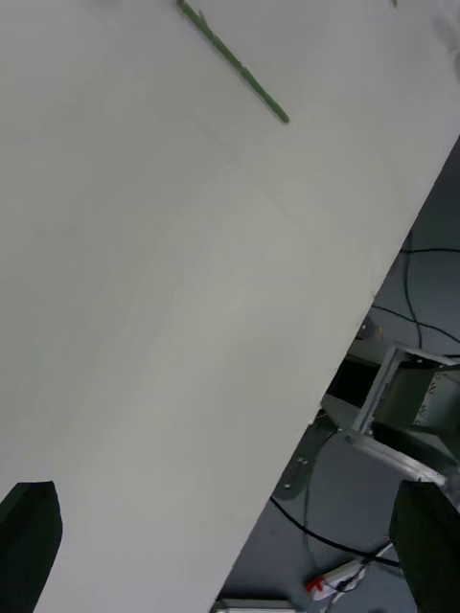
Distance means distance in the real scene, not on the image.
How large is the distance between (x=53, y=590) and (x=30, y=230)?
0.269 m

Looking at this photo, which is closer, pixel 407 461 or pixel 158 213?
pixel 158 213

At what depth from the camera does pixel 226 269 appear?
33.6cm

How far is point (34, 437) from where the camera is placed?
0.272 meters

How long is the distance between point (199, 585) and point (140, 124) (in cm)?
40.0

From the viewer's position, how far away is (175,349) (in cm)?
31.7

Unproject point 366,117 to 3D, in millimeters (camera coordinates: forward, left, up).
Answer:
(406, -151, 207)

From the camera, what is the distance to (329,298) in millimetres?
387

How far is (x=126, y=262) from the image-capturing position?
29.9cm

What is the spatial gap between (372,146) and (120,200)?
0.284 meters

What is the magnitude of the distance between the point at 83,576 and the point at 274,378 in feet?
0.729

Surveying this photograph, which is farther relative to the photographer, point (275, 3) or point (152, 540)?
point (275, 3)

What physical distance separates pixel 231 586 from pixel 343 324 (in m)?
1.155

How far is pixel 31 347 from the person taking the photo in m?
0.271

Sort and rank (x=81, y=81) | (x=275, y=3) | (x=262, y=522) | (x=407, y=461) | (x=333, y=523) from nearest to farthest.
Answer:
1. (x=81, y=81)
2. (x=275, y=3)
3. (x=407, y=461)
4. (x=262, y=522)
5. (x=333, y=523)

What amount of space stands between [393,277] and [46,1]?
141.4 centimetres

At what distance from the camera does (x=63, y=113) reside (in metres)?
0.277

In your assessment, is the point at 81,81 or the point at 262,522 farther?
the point at 262,522

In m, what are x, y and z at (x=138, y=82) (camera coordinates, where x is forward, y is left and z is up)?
(0.300, 0.072, 0.181)

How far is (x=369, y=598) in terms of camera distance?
1.387 meters

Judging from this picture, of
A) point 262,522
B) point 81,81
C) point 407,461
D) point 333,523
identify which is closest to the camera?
point 81,81

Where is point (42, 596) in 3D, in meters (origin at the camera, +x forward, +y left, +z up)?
(0.277, 0.138, -0.216)

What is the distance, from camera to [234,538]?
0.344 meters
